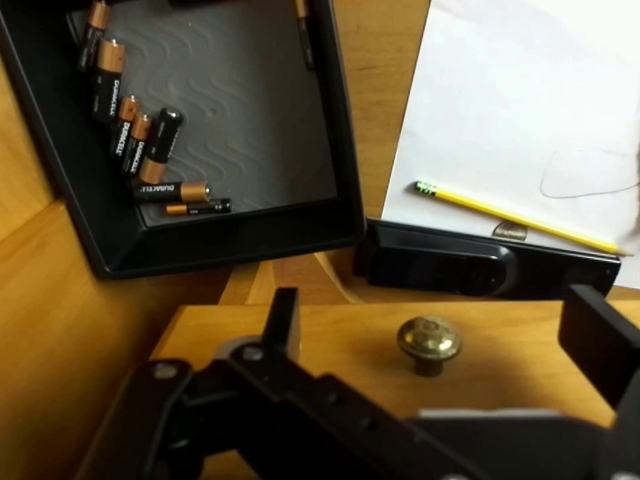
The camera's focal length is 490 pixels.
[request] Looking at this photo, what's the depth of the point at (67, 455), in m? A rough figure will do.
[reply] 0.28
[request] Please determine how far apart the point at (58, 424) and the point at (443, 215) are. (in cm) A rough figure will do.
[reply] 27
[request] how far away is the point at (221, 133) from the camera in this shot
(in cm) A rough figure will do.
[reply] 31
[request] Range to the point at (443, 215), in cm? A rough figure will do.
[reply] 35
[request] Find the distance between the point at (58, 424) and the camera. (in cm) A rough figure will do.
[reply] 28
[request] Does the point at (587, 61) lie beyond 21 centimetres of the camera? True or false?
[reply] true
